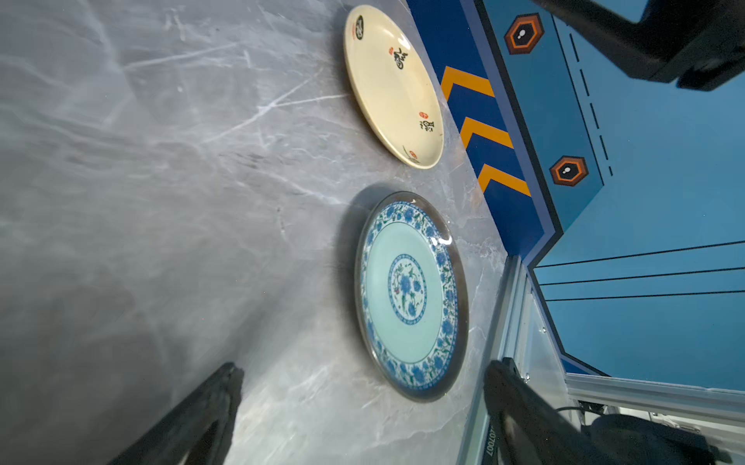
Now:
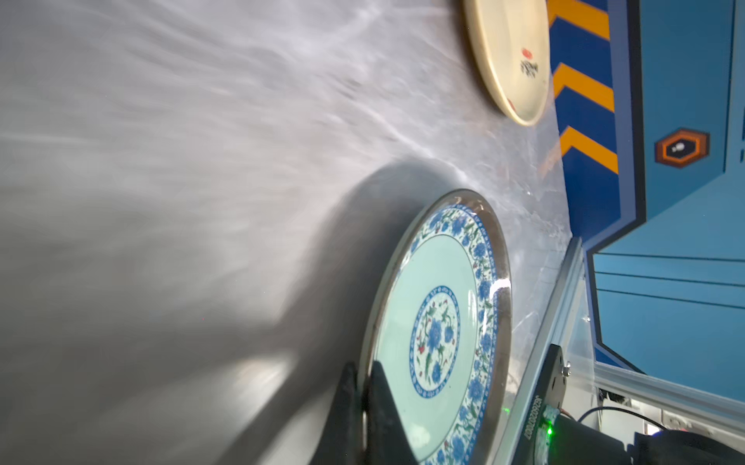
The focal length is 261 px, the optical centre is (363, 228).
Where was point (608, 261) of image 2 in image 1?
[546, 273]
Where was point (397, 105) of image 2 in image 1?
[300, 167]
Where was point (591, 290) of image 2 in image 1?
[541, 302]
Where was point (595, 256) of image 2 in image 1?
[535, 270]
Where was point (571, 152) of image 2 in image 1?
[492, 184]
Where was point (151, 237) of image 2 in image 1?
[71, 288]
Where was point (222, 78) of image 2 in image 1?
[137, 167]
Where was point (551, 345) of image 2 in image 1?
[504, 359]
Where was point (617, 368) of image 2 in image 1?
[586, 375]
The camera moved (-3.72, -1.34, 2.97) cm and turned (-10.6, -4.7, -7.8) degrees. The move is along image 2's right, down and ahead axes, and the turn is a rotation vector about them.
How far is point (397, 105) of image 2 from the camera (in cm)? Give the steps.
Match in image 1: (300, 167)
Lens distortion: small, but non-square pixels can throw off triangulation
Depth by eye ≈ 13.2 cm
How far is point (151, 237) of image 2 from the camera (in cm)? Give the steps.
Match in image 1: (71, 288)
Lens distortion: small
Corrected for the turn = (71, 288) rotated by (10.6, 4.7, 7.8) degrees = (116, 201)
Parallax in y = 201 - 237 = -36 px
Pixels from centre = 201 - 228 = -27 px
Depth = (focal length · move down - pixels from centre · move ahead) / parallax = (261 · (-1.34) - (-27) · 2.97) / (-36) = (-349.74 - (-80.19)) / (-36) = -269.55 / (-36) = 7.5 cm
